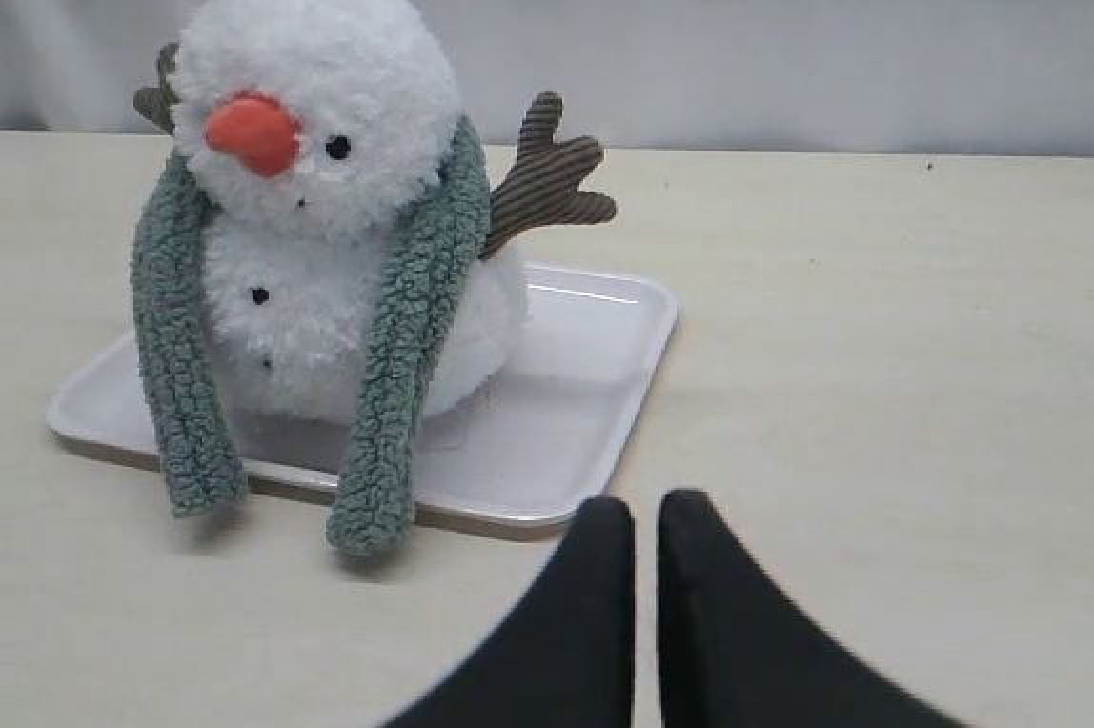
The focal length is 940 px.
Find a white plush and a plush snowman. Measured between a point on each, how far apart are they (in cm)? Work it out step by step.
White plush: at (311, 37), depth ≈ 32.9 cm
Plush snowman: at (328, 267), depth ≈ 36.1 cm
Offset in the image plane ≈ 7.8 cm
Depth offset = 36.1 - 32.9 = 3.2 cm
Total distance = sqrt(offset in the image plane^2 + depth offset^2) = sqrt(7.8^2 + 3.2^2) = 8.4 cm
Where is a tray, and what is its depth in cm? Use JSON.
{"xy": [509, 462], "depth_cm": 40.8}
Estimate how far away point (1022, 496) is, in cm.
39.2
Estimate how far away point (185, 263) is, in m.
0.364
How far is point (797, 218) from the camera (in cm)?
60.2
